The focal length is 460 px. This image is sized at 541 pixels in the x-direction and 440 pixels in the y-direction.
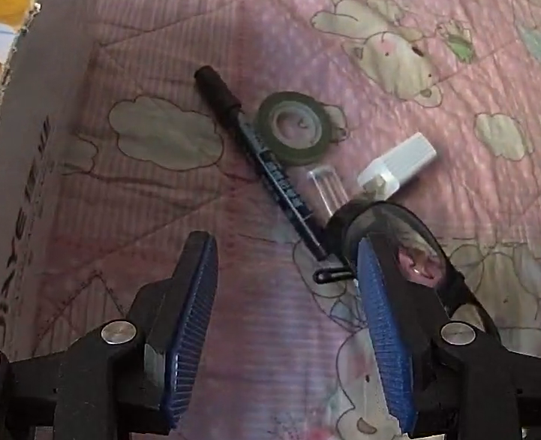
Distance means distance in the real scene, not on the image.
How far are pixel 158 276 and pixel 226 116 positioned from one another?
0.328ft

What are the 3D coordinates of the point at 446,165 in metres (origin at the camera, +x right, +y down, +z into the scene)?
(0.122, -0.035, 0.305)

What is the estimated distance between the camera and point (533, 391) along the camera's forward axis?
7.0 centimetres

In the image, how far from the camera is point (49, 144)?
175 mm

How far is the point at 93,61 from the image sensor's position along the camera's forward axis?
0.256 metres

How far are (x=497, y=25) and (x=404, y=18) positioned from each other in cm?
12.2

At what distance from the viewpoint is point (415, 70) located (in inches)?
12.89

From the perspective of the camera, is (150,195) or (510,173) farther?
(510,173)

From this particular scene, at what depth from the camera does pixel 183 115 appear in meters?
0.263

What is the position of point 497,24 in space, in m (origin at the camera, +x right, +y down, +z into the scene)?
(0.230, -0.187, 0.394)

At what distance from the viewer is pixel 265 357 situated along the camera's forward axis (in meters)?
0.229

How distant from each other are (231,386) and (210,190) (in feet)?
0.344

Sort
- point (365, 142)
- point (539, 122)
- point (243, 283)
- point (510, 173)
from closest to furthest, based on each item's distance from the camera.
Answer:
1. point (243, 283)
2. point (365, 142)
3. point (510, 173)
4. point (539, 122)

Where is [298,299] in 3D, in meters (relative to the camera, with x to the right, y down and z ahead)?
(0.014, 0.043, 0.243)

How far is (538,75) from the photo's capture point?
383 millimetres

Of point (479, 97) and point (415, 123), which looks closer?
point (415, 123)

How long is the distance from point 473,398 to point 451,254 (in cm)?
22.9

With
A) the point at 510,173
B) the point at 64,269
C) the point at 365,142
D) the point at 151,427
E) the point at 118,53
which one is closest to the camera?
the point at 151,427

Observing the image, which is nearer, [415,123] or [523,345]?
[523,345]

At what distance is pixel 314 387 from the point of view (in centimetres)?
23.0

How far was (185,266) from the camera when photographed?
0.107 m

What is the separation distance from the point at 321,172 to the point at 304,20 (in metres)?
0.126

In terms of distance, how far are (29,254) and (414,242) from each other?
0.622 feet
